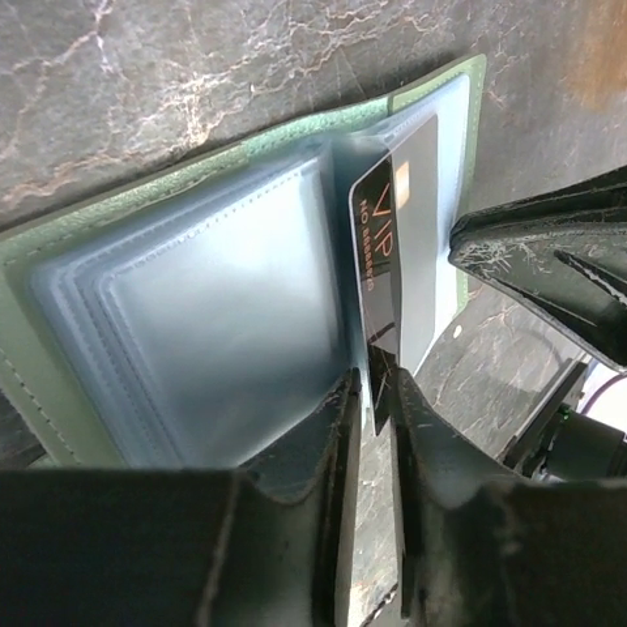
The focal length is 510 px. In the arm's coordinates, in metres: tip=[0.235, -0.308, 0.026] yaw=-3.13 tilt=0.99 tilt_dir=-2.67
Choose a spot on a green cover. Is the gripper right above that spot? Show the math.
Green cover: at (4, 329)
Where the gripper would land: (322, 360)
Gap right in the image ≈ -0.076 m
Gap up in the image ≈ 0.046 m
Image right, in the arm's axes = (cos(yaw), sin(yaw)) = (cos(-3.13), sin(-3.13)) = (-1.000, -0.012)
Image up, in the arm's axes = (-sin(yaw), cos(yaw)) = (0.012, -1.000)
Move = gap right · image right + gap up · image up = -0.076 · (-1.000, -0.012) + 0.046 · (0.012, -1.000) = (0.077, -0.045) m
Target = tip + move = (0.235, -0.308) + (0.077, -0.045) = (0.312, -0.353) m
Length of the move = √(0.077² + (-0.045)²) = 0.089 m
Lined up (within 0.02 m)? 0.089 ≥ 0.02, so no
